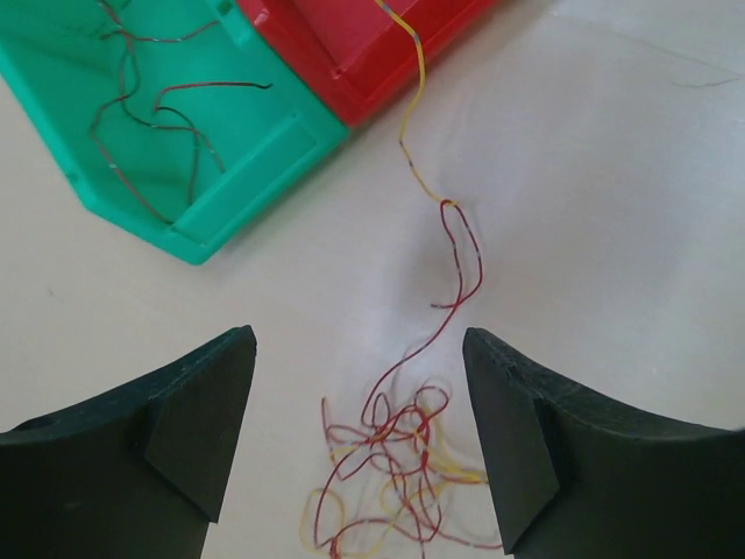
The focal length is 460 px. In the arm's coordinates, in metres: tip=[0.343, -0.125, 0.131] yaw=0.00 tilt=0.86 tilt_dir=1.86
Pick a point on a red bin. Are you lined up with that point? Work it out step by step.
Red bin: at (319, 28)
Where the gripper would land if lowered straight down: (431, 300)
Gap right in the image ≈ -0.060 m
Gap up in the image ≈ 0.152 m
Image right, in the arm's axes = (cos(yaw), sin(yaw)) = (cos(0.00), sin(0.00)) = (1.000, 0.000)
Image up, in the arm's axes = (-sin(yaw), cos(yaw)) = (0.000, 1.000)
Move = gap right * image right + gap up * image up = -0.060 * (1.000, 0.000) + 0.152 * (0.000, 1.000) = (-0.060, 0.152) m
Target = tip + move = (0.343, -0.125) + (-0.060, 0.152) = (0.283, 0.027) m
Length of the move = sqrt((-0.060)^2 + 0.152^2) = 0.163 m
Lined up (within 0.02 m)? 0.163 >= 0.02, so no
